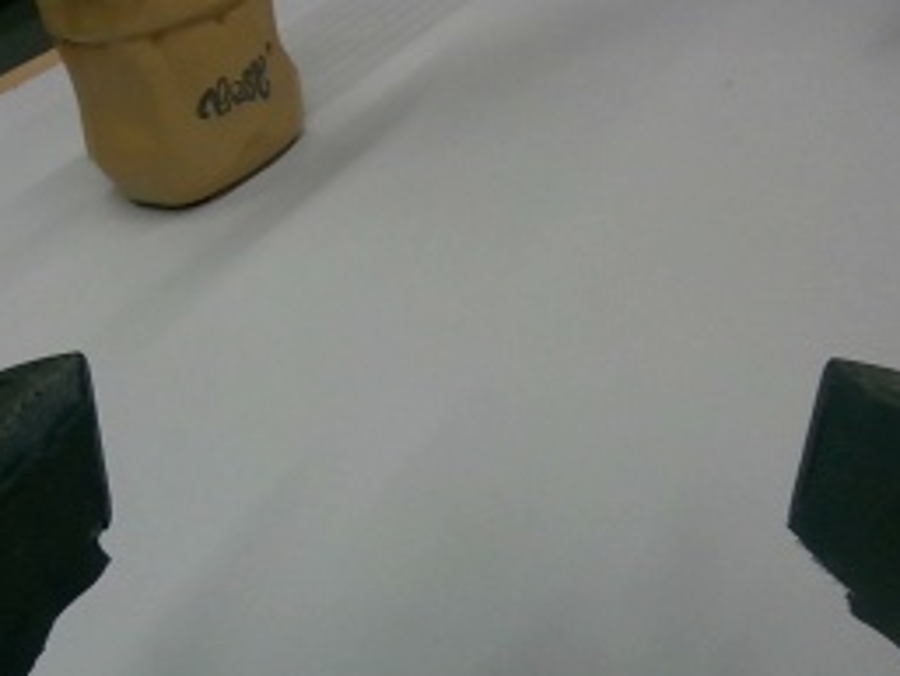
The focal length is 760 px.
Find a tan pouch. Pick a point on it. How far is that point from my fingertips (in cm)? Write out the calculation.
Where the fingertips would meet: at (429, 387), depth: about 10.8 cm
Tan pouch: at (180, 68), depth: about 24.9 cm
Forward = object depth - fingertip depth = 24.9 - 10.8 = 14.1 cm
Right of the fingertips: about -7.6 cm
Down from the fingertips: about -11.1 cm
Straight-line distance = sqrt(forward^2 + right^2 + down^2) = sqrt(14.1^2 + (-7.6)^2 + (-11.1)^2) = 19.5 cm
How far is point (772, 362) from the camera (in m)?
0.181
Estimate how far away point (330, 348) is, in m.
0.213
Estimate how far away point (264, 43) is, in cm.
26.9
